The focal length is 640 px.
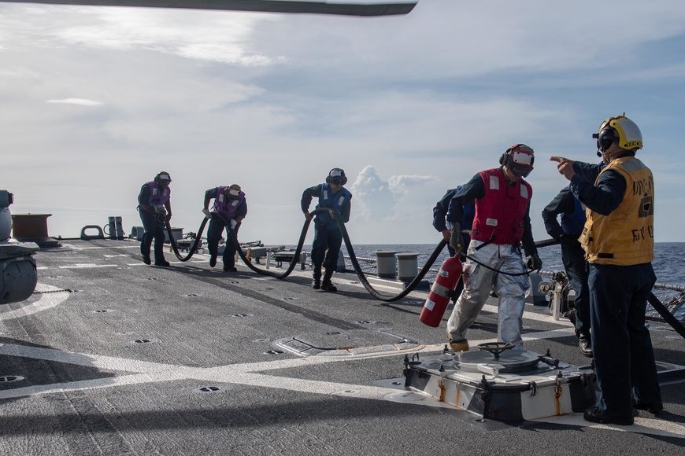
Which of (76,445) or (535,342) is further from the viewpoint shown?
(535,342)

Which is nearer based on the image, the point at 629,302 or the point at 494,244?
the point at 629,302

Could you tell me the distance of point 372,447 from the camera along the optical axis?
12.1 ft

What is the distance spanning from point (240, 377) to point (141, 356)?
1338 mm

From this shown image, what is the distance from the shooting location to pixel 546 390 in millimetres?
4337

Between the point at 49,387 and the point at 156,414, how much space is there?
1.23 m

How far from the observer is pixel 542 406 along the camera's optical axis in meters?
4.30

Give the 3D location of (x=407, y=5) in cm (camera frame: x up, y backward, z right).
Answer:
(123, -355, 36)

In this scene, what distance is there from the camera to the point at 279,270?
14.5 metres

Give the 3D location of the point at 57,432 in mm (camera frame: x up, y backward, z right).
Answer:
(-1249, -3938, -1745)

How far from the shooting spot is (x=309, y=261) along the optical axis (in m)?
17.3

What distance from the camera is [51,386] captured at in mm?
5010

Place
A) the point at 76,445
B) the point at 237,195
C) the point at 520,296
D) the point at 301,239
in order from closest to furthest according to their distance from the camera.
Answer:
the point at 76,445, the point at 520,296, the point at 301,239, the point at 237,195

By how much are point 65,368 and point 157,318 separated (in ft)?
8.35

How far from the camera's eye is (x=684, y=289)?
9.37 meters

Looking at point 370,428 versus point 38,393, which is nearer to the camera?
point 370,428

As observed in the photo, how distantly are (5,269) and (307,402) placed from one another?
403 centimetres

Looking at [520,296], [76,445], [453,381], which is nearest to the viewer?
[76,445]

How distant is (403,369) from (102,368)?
103 inches

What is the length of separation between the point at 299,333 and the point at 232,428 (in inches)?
125

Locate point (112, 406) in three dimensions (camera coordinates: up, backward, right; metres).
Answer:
(-1.24, -4.49, -1.60)

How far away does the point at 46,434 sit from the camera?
3897 mm

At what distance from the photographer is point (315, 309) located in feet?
29.5
